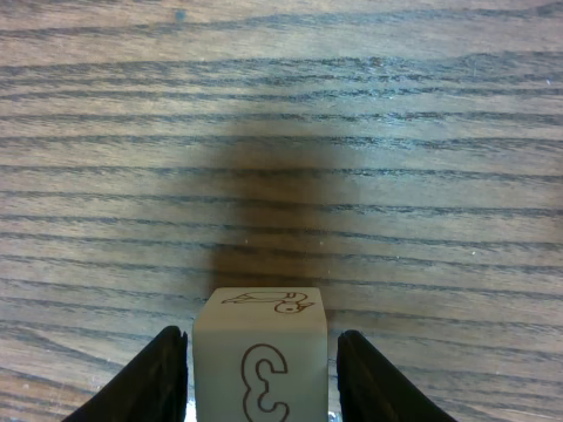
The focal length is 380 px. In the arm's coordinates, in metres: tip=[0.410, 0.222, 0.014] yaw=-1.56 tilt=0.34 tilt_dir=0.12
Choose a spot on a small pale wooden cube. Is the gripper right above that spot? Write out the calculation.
Small pale wooden cube: at (256, 340)
Where the gripper would land: (270, 348)
Offset right in the picture ~ -0.002 m
Offset up in the picture ~ 0.009 m
Picture right, in the arm's axes = (cos(yaw), sin(yaw)) = (cos(-1.56), sin(-1.56)) = (0.011, -1.000)
Picture up, in the arm's axes = (-sin(yaw), cos(yaw)) = (1.000, 0.011)
Move = offset right * picture right + offset up * picture up = -0.002 * (0.011, -1.000) + 0.009 * (1.000, 0.011) = (0.009, 0.002) m
New position = tip + move = (0.410, 0.222) + (0.009, 0.002) = (0.419, 0.224) m
Length of the move = sqrt(0.009**2 + 0.002**2) = 0.009 m
Lined up (within 0.02 m)? 0.009 < 0.02, so yes
